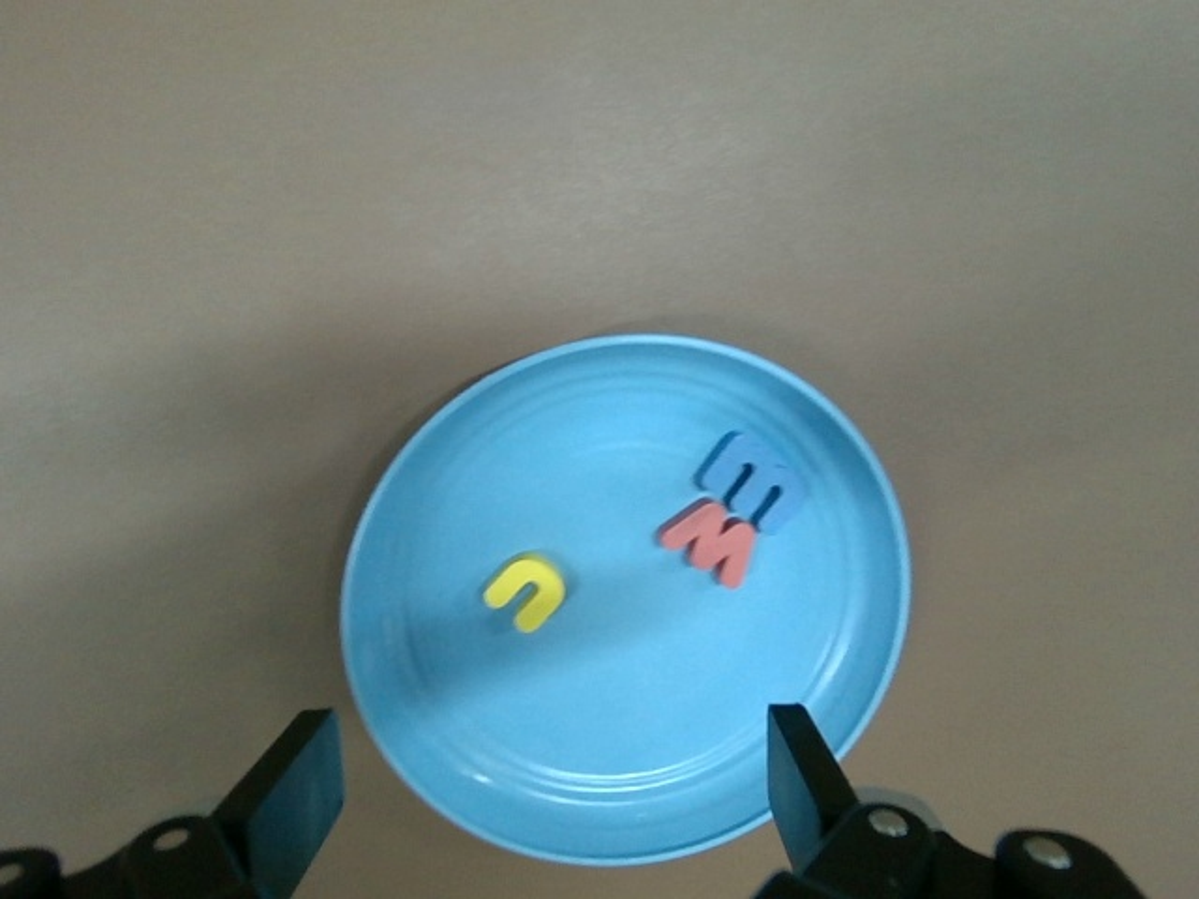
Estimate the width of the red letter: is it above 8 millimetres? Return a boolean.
True

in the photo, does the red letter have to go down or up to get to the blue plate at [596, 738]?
Down

